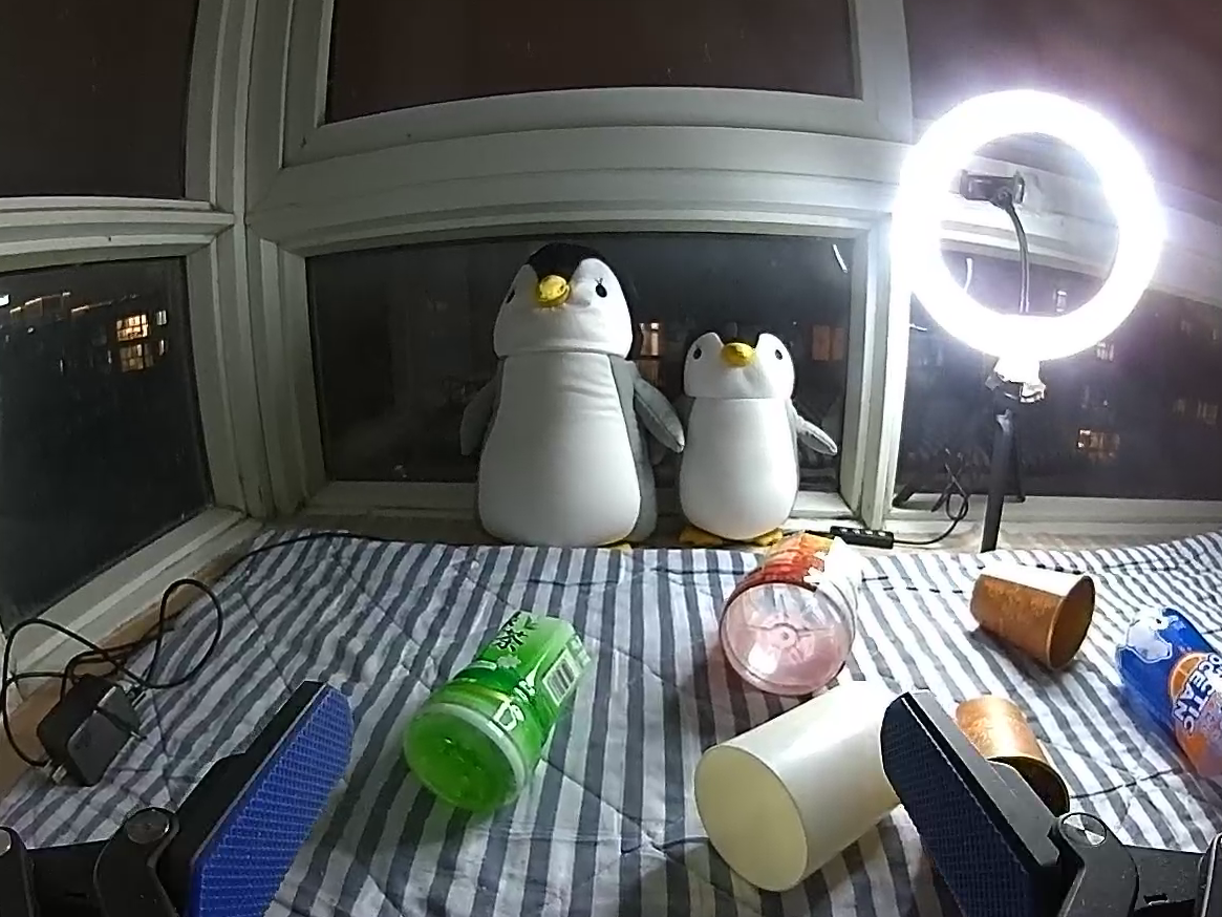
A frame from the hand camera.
the green bottle at pixel column 500, row 707 breadth: 60 millimetres
distance from the pink bottle at pixel column 789, row 628 to the cream cup at pixel column 799, row 786: 158 millimetres
the pink bottle at pixel column 789, row 628 z-depth: 385 millimetres
